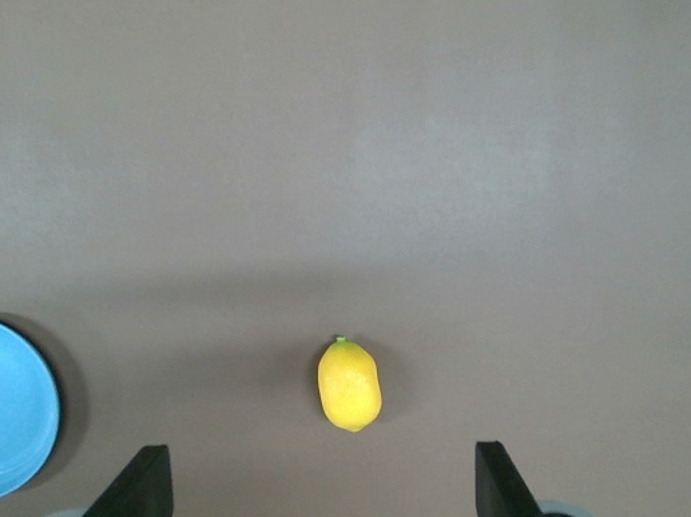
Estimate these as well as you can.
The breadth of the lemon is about 5.4 cm.
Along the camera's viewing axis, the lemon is 48.0 cm out.
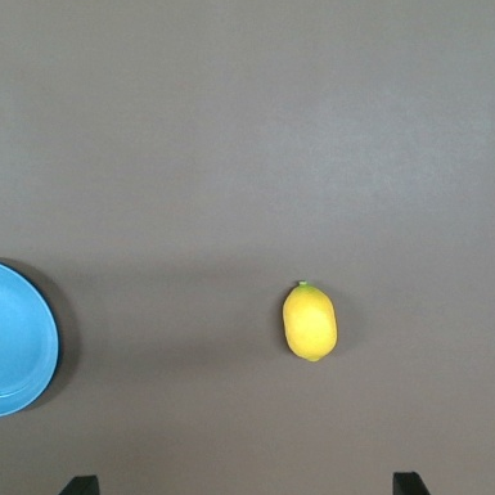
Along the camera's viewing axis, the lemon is 54.5 cm out.
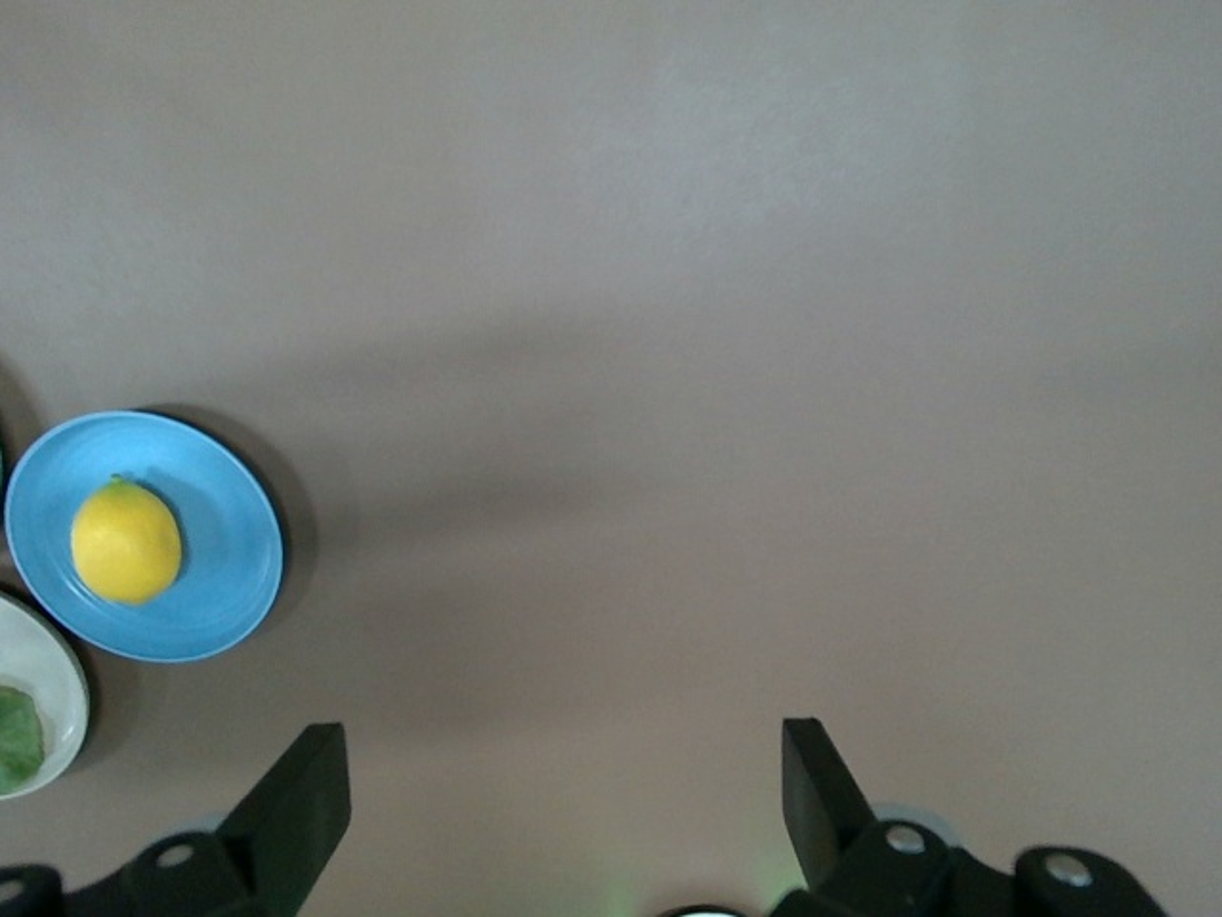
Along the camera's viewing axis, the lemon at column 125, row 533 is 49.8 cm out.
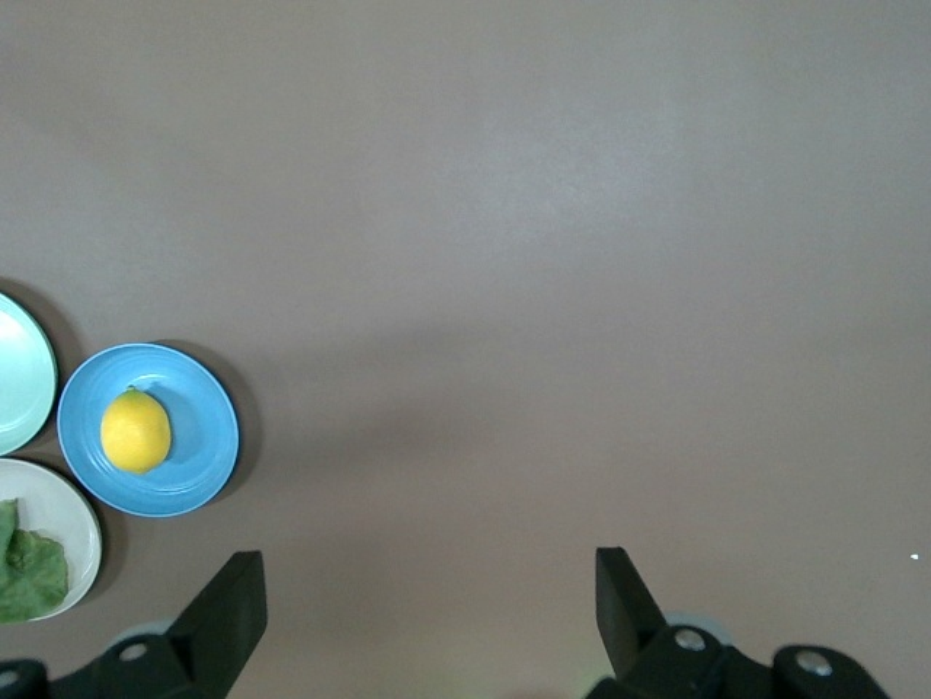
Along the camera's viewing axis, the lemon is 57.1 cm out.
